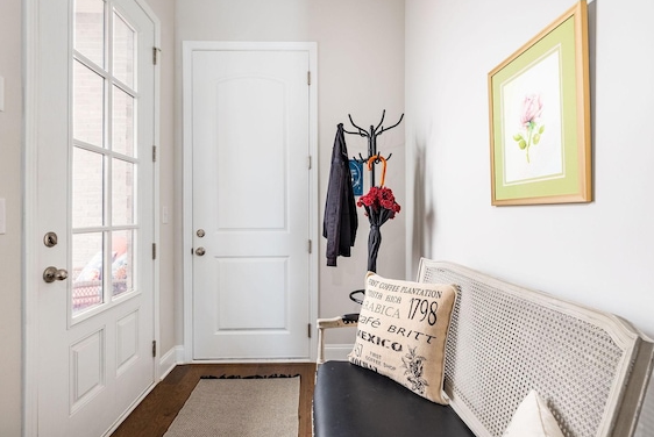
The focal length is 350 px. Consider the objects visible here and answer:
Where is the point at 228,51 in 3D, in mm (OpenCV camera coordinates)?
(-728, -1235, 2548)

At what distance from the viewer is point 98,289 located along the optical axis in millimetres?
1681

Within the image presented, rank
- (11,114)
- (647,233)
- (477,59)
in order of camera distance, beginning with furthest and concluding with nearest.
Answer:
(477,59) → (11,114) → (647,233)

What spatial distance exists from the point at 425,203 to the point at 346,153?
0.60 m

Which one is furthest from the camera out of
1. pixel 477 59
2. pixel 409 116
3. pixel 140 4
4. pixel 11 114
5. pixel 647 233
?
pixel 409 116

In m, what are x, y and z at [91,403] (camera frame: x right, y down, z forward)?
(-1.10, 0.86, 1.61)

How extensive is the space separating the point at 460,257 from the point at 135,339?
1874 mm

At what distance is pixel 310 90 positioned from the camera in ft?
8.44

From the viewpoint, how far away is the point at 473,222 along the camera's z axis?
1614 millimetres

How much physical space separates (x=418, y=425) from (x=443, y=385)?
0.31 meters

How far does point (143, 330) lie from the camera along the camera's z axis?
211cm

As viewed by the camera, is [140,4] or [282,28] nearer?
[140,4]

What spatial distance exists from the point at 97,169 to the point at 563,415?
1.99 meters

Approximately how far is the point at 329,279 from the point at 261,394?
0.89 meters

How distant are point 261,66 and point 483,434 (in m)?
2.52

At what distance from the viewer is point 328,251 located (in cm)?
220

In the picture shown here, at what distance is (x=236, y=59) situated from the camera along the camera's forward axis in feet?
8.37

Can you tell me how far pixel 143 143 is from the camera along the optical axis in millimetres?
2106

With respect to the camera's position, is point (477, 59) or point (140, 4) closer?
point (477, 59)

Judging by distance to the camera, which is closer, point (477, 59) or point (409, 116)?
point (477, 59)

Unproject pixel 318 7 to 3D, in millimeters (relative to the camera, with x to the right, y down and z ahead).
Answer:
(-66, -1573, 2574)

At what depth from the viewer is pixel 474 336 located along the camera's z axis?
1220 mm

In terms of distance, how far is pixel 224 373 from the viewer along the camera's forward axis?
95.0 inches
